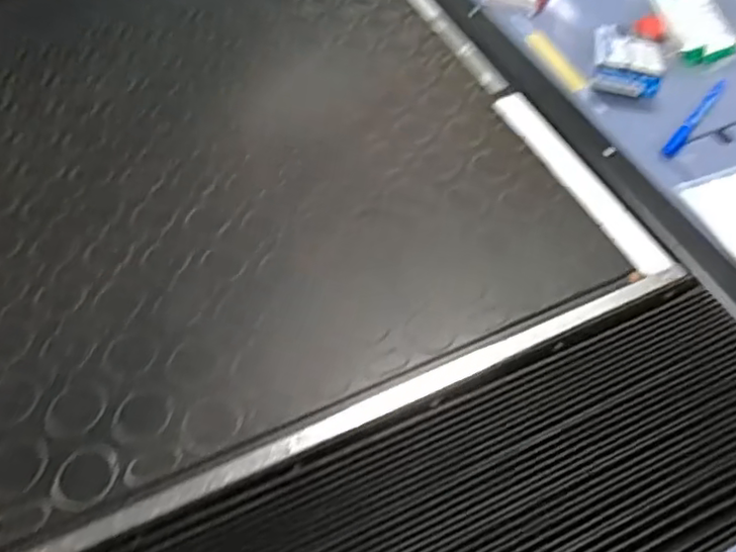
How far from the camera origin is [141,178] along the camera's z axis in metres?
0.62

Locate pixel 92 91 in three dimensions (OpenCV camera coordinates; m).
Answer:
(-0.300, -0.203, 0.713)

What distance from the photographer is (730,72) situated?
26.19 inches

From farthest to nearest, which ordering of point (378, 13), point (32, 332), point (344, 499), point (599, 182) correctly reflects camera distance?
point (378, 13), point (599, 182), point (32, 332), point (344, 499)

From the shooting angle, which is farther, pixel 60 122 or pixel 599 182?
pixel 60 122

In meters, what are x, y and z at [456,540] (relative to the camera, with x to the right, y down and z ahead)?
(0.060, 0.176, 0.439)

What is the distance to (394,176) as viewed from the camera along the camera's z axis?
2.012 feet

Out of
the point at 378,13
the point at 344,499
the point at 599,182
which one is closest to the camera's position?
the point at 344,499

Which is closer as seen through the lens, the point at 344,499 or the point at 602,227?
the point at 344,499

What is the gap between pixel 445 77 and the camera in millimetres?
696

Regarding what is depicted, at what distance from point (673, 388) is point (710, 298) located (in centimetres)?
8.7

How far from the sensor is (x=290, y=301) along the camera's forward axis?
535 millimetres

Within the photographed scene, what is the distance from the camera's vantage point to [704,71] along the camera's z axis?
2.228 ft

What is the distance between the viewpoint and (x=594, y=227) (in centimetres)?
55.9

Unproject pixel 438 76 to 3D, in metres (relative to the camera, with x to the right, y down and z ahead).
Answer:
(0.079, -0.223, 0.697)

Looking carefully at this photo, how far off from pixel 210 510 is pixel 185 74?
1.581 feet

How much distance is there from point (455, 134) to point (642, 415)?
12.61 inches

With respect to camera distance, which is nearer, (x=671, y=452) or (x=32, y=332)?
(x=671, y=452)

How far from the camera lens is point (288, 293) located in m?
0.54

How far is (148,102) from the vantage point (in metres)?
0.69

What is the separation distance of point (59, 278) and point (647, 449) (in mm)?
488

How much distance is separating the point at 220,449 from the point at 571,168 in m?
0.40

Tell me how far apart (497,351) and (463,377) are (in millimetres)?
35
